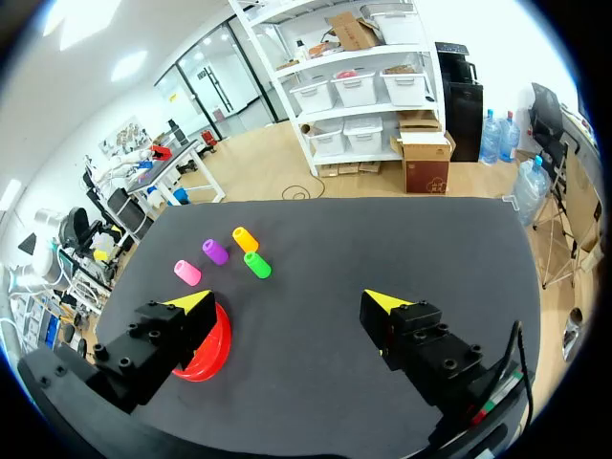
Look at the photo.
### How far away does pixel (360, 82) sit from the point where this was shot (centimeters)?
103.5 cm.

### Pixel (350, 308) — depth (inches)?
10.4 in.

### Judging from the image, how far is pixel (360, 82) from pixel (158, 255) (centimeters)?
143.2 cm.

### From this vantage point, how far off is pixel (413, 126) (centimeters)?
107.4 cm.

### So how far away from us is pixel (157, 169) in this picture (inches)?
52.6 in.

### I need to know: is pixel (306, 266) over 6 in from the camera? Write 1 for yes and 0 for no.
1

